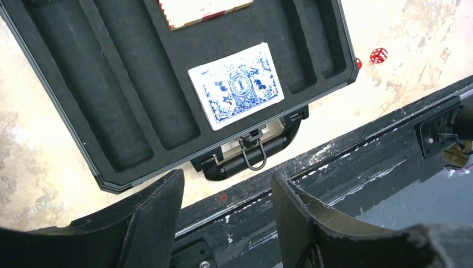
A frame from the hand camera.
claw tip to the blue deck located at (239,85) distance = 133 mm.
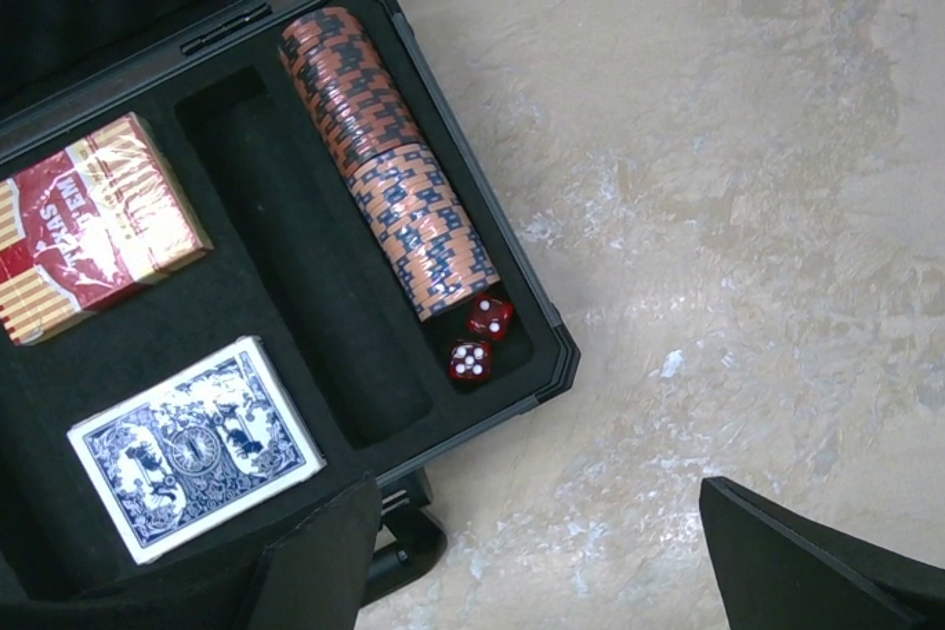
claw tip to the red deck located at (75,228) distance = 241 mm.
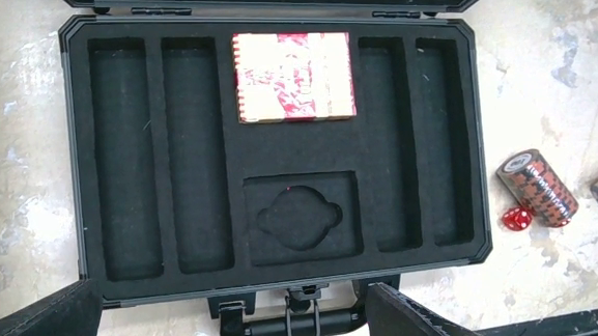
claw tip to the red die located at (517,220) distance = 388 mm.
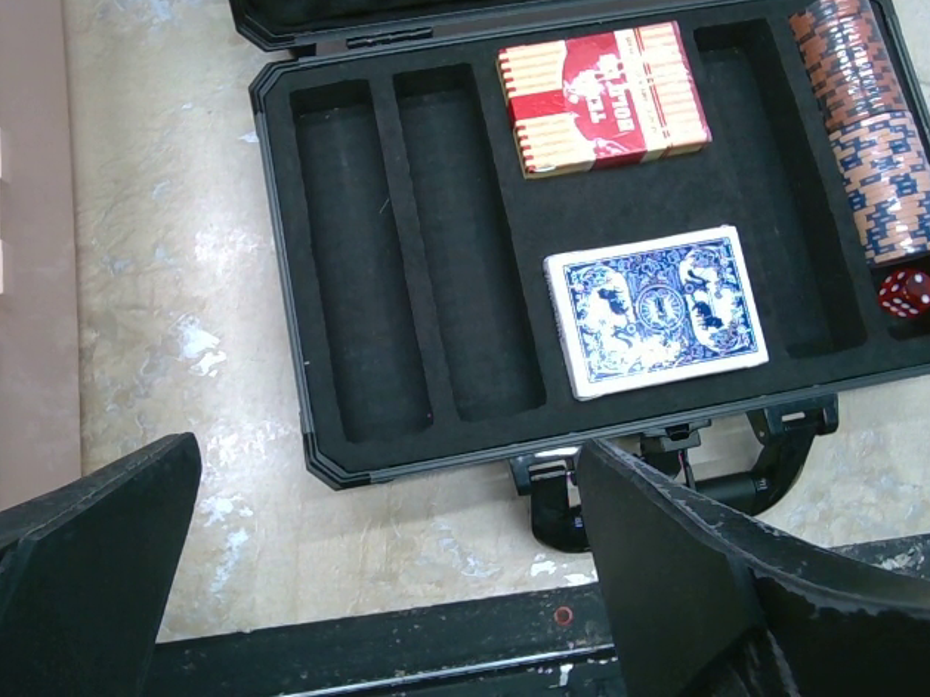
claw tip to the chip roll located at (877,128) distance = 299 mm.
